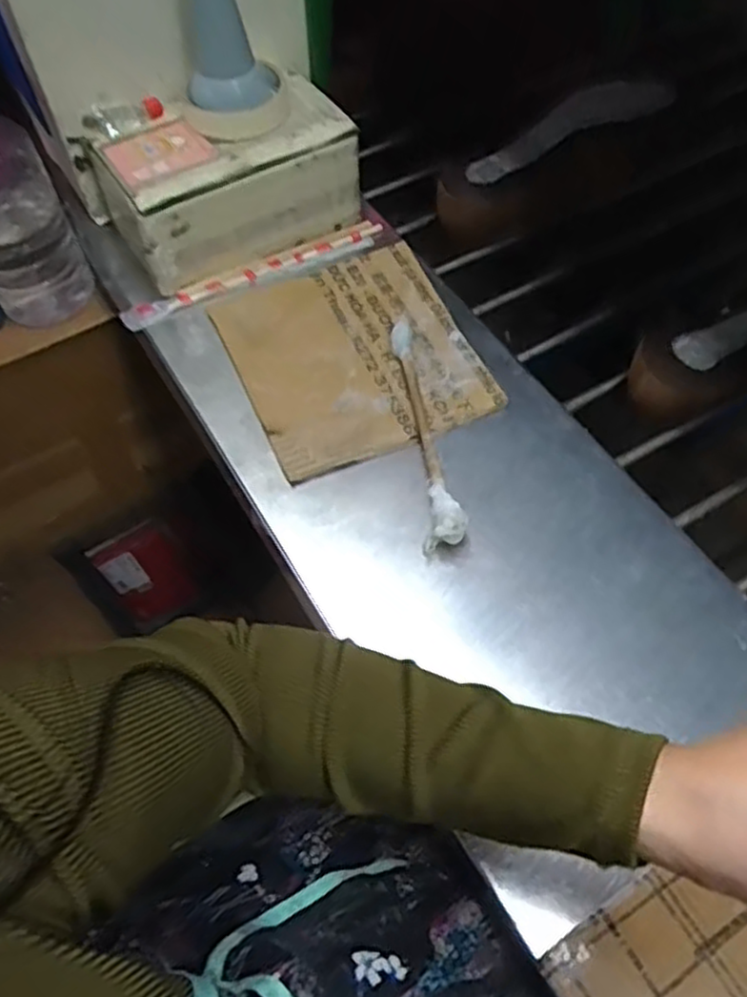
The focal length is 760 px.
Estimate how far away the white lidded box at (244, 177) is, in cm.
64.0
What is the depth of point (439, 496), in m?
0.532
